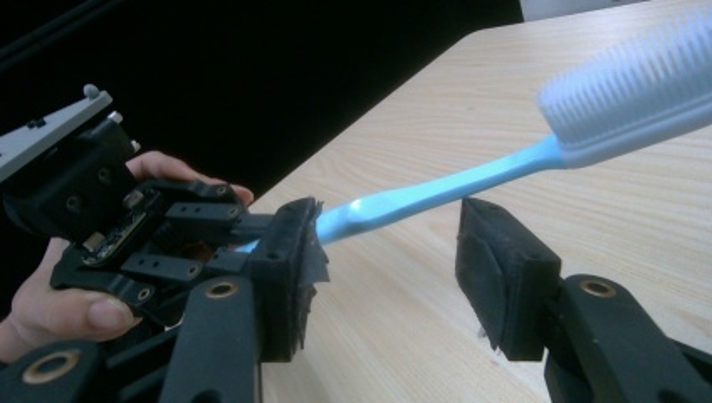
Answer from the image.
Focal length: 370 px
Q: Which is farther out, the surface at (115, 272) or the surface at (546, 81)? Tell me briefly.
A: The surface at (546, 81) is farther.
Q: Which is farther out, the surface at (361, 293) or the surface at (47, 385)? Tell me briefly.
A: The surface at (361, 293) is farther.
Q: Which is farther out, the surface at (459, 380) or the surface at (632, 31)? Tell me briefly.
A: The surface at (632, 31) is farther.
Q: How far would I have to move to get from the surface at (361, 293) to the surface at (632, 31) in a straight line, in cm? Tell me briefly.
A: It comes to 36.3 centimeters.
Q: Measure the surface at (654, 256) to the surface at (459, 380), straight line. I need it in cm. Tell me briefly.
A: roughly 11.7 centimeters
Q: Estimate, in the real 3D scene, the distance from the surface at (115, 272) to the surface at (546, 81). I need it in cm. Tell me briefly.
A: 38.8 centimeters
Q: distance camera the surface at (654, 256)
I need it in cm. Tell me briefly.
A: Roughly 18.3 centimeters from the viewpoint.
